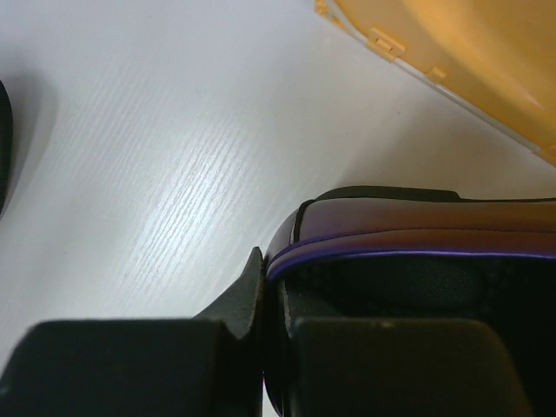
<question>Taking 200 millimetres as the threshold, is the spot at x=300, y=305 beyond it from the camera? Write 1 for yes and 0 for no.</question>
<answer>0</answer>
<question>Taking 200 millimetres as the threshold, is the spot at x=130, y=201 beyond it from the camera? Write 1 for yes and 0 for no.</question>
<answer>1</answer>
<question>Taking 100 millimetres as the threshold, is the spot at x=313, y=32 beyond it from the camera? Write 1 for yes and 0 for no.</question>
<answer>1</answer>
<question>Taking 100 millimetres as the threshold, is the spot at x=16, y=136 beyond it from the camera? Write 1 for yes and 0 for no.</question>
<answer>1</answer>
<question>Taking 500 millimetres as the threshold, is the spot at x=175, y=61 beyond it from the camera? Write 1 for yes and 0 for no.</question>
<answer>0</answer>
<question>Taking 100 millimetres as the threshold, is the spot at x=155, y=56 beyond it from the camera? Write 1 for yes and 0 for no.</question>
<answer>1</answer>
